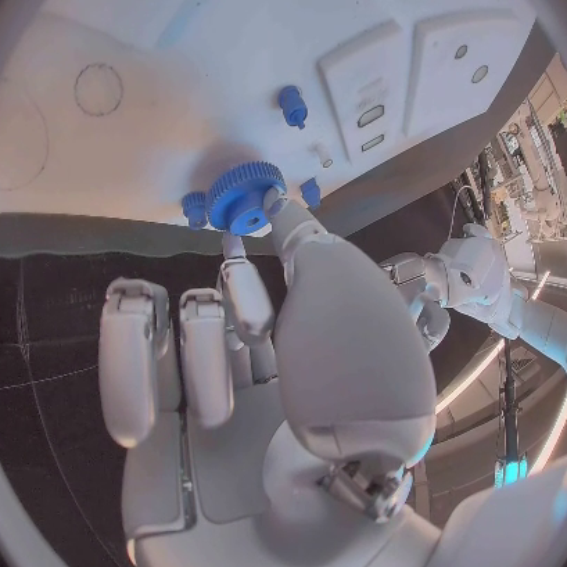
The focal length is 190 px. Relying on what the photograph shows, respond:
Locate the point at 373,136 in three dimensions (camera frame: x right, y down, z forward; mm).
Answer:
(82, -106, 137)

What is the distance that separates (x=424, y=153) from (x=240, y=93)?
10.85 inches

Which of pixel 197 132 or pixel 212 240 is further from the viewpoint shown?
pixel 212 240

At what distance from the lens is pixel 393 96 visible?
0.320ft

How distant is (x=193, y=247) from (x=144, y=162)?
0.155 metres

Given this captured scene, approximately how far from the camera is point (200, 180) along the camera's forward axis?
128 mm

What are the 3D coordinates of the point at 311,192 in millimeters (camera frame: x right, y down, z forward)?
(30, -79, 190)

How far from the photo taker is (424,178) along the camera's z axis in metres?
0.313

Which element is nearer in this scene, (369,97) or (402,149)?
(369,97)

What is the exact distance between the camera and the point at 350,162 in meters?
0.178

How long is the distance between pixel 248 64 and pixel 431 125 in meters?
0.201

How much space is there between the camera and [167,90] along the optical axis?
0.190ft

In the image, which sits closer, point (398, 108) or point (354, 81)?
point (354, 81)

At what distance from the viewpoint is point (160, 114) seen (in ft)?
0.218

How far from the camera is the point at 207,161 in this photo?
11.3 cm

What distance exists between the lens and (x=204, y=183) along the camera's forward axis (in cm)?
13.3

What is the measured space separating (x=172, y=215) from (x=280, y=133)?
112mm
